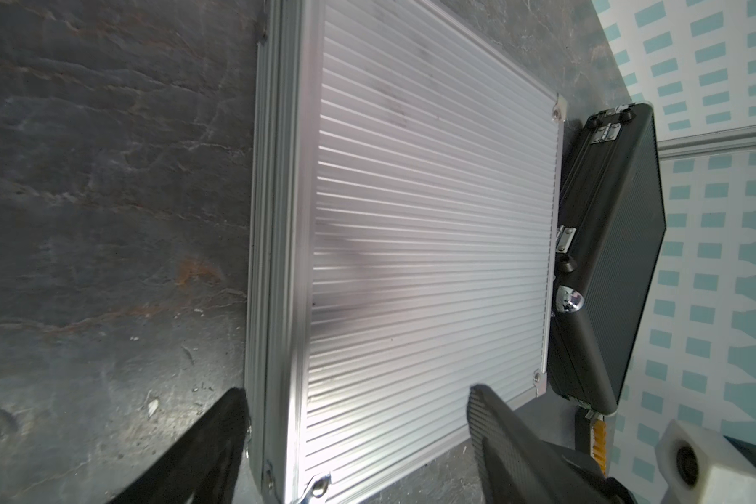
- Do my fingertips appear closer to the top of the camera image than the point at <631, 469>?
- yes
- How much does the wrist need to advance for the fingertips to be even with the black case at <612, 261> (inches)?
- 6.9 in
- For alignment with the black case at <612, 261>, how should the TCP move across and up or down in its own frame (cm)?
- right by 24.9 cm / down by 5.0 cm
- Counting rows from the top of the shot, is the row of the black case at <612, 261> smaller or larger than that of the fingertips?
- smaller
